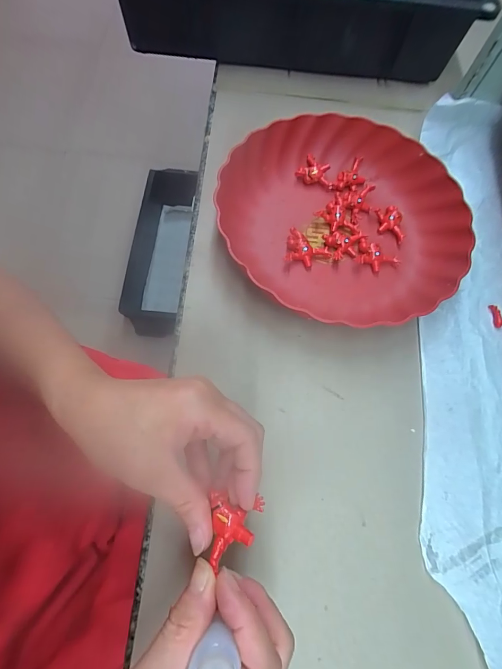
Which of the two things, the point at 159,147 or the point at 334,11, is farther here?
the point at 159,147

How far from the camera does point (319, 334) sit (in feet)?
1.090

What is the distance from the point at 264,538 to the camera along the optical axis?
0.269m

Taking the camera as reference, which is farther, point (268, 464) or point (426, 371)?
point (426, 371)

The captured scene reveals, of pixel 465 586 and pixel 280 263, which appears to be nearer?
pixel 465 586

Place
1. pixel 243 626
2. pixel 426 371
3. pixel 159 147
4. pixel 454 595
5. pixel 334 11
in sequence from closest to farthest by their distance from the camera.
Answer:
pixel 243 626 < pixel 454 595 < pixel 426 371 < pixel 334 11 < pixel 159 147

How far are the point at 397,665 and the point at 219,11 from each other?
25.22 inches

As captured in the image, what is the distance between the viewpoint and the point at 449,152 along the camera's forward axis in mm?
404

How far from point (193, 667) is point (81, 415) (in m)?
0.132

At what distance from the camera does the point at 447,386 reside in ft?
1.053

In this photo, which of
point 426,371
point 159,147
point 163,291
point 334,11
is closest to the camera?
point 426,371

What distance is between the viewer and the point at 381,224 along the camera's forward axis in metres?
0.380

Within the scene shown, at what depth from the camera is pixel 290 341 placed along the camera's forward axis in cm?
32.7

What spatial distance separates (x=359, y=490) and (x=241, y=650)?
16.2cm

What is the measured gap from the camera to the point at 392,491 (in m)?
0.289

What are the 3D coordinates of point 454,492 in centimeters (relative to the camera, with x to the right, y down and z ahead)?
(16.9, 13.1, 28.8)

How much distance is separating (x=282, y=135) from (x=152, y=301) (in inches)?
32.44

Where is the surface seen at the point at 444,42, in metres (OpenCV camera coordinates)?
(0.237, -0.358, 0.425)

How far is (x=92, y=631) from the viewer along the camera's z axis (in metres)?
0.308

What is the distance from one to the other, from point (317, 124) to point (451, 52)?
8.98 inches

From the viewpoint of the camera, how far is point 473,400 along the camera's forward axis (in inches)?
12.21

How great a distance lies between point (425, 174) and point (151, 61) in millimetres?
1501

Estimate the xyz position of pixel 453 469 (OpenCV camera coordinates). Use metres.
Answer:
(0.172, 0.115, 0.294)
